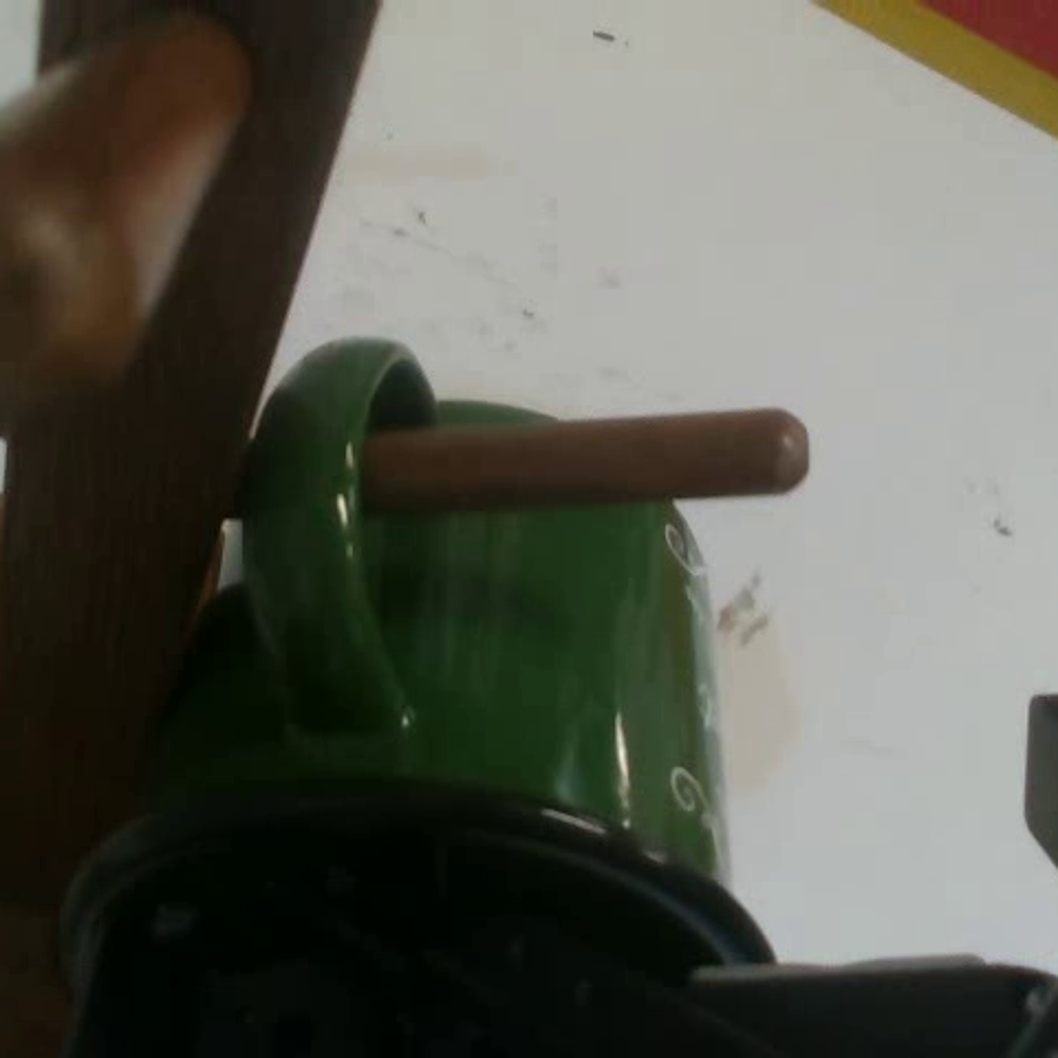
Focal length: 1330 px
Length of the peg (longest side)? 4.7 cm
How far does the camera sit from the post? 13.2 cm
